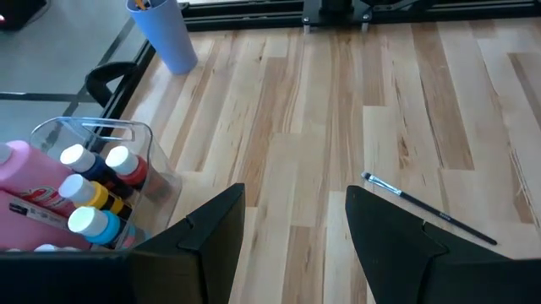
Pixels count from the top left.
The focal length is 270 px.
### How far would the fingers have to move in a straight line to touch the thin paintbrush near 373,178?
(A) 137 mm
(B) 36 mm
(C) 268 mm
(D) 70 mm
C

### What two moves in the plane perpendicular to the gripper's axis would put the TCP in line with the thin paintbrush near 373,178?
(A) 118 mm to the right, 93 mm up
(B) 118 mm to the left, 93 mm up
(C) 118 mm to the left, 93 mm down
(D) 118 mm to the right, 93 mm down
D

